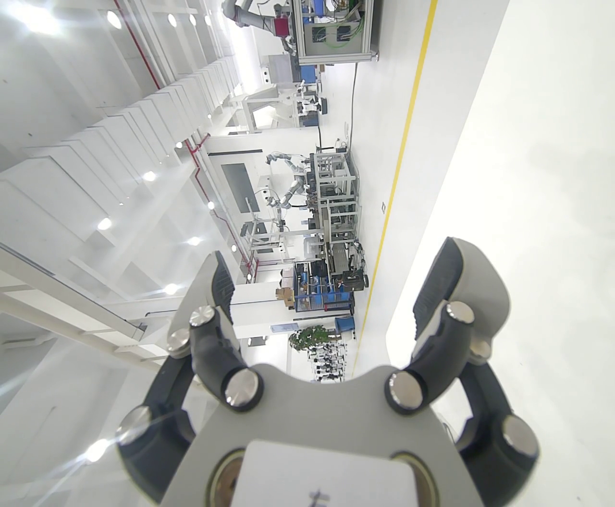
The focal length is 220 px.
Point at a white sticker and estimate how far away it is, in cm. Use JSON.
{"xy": [278, 474], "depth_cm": 4.6}
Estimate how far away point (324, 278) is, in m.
5.525
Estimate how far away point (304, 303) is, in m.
5.714
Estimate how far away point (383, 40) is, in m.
2.248
